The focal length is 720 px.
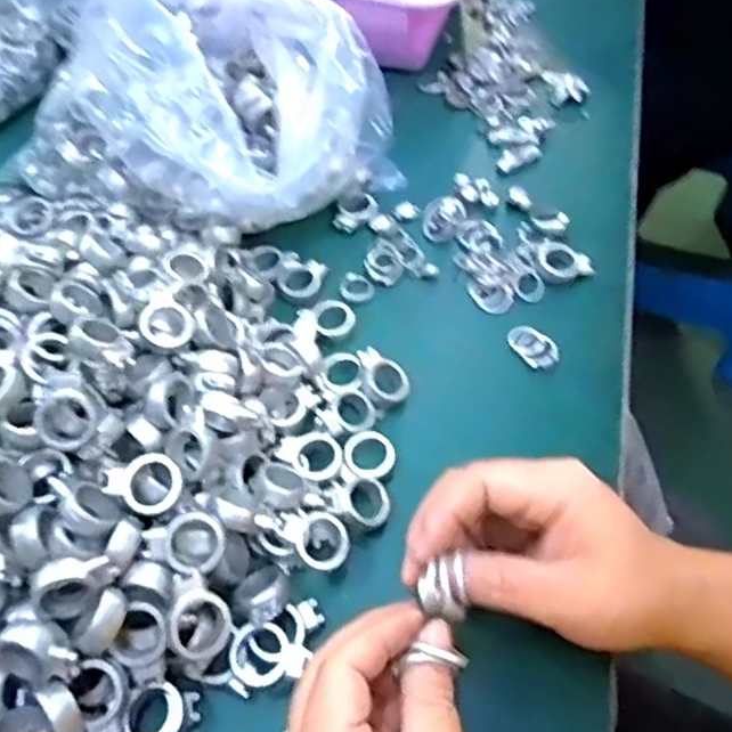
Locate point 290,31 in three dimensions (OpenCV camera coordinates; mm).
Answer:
(-47, -207, 428)

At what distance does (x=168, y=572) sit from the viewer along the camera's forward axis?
0.315 meters

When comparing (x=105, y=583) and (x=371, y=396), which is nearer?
(x=105, y=583)

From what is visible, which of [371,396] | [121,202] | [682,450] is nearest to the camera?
[371,396]

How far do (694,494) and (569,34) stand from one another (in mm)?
720

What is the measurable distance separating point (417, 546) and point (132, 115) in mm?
310

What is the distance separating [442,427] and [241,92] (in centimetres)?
25.6

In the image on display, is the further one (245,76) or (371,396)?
(245,76)

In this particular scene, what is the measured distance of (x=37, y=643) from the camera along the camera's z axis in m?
0.289

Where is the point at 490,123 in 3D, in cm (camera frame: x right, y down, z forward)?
(9.6, -18.8, 54.7)

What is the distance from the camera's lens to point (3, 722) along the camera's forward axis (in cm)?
29.6

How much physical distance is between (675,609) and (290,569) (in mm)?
167

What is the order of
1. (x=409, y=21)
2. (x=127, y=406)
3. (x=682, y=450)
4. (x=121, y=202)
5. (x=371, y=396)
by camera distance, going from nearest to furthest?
(x=127, y=406), (x=371, y=396), (x=121, y=202), (x=409, y=21), (x=682, y=450)

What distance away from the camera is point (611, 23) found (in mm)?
631

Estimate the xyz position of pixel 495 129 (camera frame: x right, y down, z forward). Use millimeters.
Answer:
(99, -182, 543)

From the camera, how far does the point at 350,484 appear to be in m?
0.377

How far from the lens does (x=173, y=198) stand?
1.482 feet

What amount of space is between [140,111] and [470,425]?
0.279 metres

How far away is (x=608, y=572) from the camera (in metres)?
0.291

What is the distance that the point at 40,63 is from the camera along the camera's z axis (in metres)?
0.557

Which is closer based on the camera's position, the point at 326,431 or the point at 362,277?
the point at 326,431

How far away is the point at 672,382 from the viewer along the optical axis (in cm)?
114.2

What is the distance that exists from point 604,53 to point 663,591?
475mm
